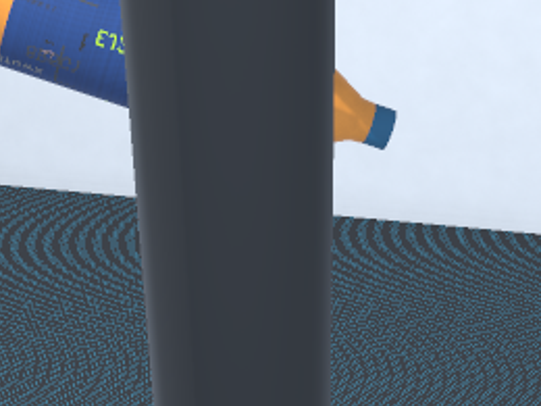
Depth of point (344, 259) from the viewer?
115.9 inches
please estimate depth for point (338, 100)
37.6 inches
Please tell me the depth of point (517, 294) as seen from the camera.
108.0 inches
Does point (207, 188) fall at a range of less than 9.9 inches from the camera?
no
Estimate depth: point (329, 165).
13.5 inches
Is point (317, 244) in excess of 18 inches from the lens?
no
Is point (161, 148) less than 7 inches away from where the picture was taken?
no
